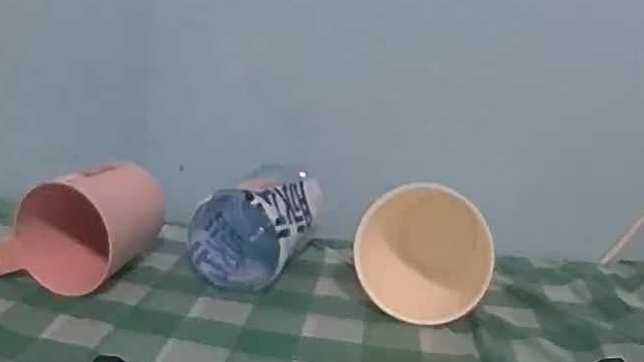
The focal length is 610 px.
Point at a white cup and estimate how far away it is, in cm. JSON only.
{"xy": [422, 246], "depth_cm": 40.1}
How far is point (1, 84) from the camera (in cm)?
48.9
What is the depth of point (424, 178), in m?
0.510
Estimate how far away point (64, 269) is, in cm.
37.5
